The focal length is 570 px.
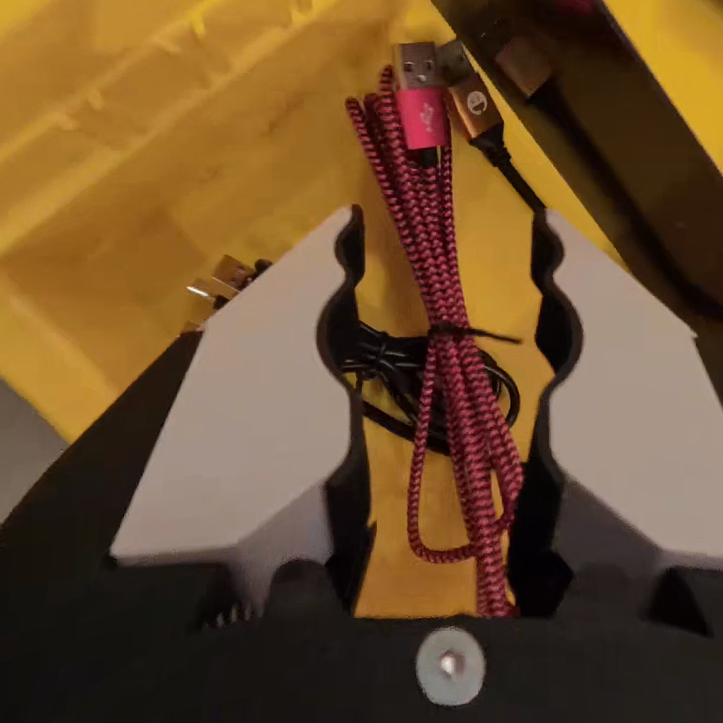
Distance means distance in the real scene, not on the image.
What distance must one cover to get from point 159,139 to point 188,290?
57 millimetres

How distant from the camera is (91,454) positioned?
81mm

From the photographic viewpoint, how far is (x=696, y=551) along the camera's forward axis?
0.061 metres

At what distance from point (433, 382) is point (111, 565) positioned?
4.43 inches

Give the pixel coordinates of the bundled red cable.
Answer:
(452, 328)

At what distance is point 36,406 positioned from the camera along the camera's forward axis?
0.146m

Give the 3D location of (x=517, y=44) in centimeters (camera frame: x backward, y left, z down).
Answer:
(-13.9, -4.3, -8.6)

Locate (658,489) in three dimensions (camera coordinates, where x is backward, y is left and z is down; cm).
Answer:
(-6.8, -3.6, 1.5)

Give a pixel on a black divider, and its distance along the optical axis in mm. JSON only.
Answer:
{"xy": [653, 180], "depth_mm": 131}

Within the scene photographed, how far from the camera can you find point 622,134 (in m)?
0.127

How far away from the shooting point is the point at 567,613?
5.9 centimetres

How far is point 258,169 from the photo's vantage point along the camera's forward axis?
180 millimetres

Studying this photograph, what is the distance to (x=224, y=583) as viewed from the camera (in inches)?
2.72

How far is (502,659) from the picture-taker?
54 millimetres
